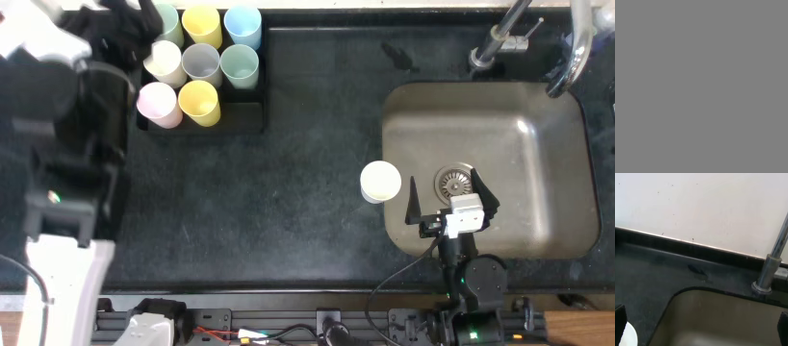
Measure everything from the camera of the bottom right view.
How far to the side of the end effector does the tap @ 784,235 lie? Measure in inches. 7.0 inches right.
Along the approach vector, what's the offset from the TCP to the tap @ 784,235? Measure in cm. 26.5 centimeters.
